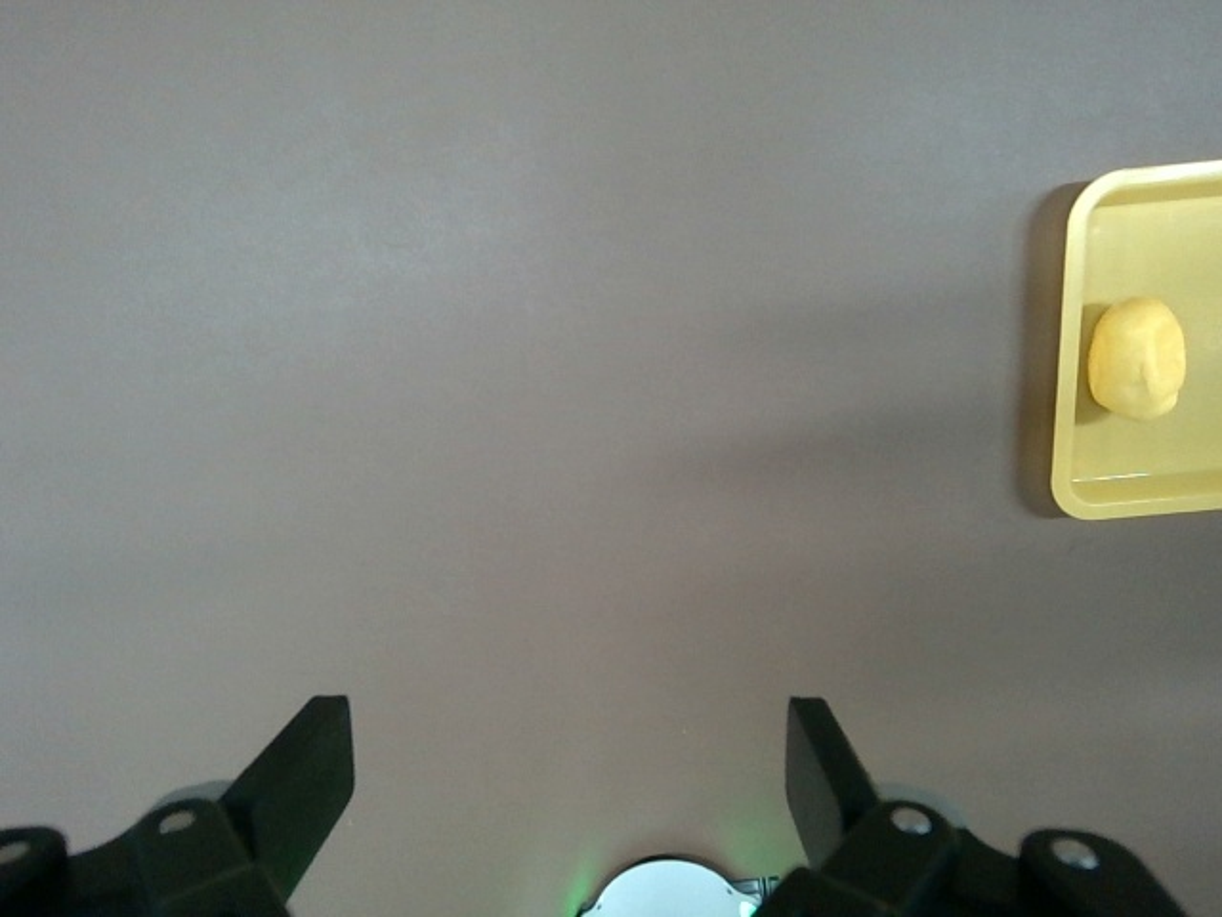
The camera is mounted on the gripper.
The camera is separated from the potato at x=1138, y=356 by 53.0 centimeters.
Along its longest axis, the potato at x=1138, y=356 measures 8.8 centimeters.
